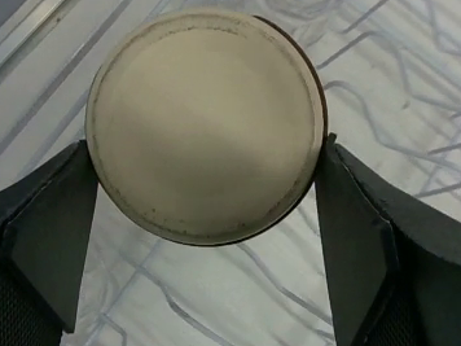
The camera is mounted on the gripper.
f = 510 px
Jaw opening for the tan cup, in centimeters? 6.3 cm
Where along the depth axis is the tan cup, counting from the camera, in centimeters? 13.2 cm
